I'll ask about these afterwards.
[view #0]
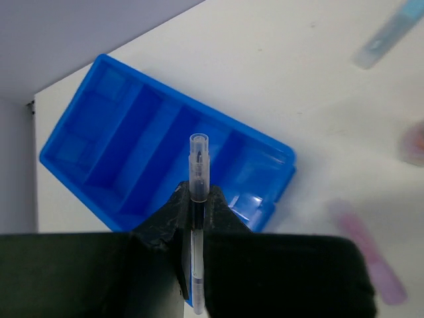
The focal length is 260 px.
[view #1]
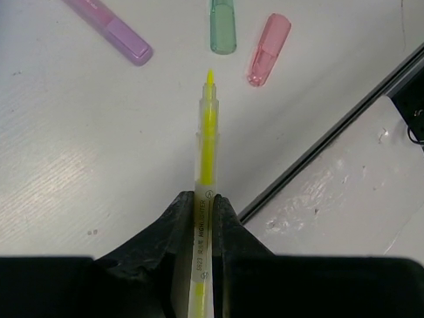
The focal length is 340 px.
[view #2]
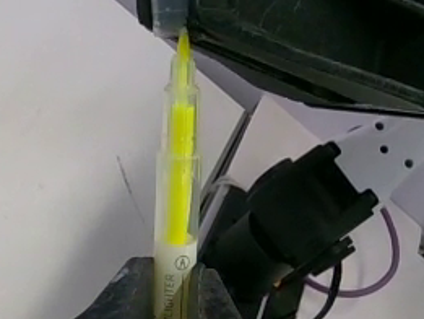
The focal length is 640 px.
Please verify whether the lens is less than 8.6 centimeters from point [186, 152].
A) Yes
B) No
B
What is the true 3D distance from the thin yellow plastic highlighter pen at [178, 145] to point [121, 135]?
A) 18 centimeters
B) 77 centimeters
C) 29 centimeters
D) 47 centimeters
D
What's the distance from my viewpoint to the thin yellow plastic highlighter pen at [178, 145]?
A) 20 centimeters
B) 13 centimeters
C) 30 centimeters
B
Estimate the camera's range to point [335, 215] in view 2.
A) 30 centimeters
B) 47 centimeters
B
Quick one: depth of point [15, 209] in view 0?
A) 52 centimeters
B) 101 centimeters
A
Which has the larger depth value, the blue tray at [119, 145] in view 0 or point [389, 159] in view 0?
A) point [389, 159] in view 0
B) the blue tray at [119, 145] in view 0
B
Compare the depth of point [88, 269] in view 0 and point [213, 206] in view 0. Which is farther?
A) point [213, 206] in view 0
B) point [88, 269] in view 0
A
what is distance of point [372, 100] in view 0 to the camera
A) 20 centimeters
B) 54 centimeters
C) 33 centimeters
C
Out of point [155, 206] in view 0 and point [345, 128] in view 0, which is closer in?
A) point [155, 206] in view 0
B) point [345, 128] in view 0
B
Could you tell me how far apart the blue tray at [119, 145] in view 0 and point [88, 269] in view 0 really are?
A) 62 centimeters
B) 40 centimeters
B
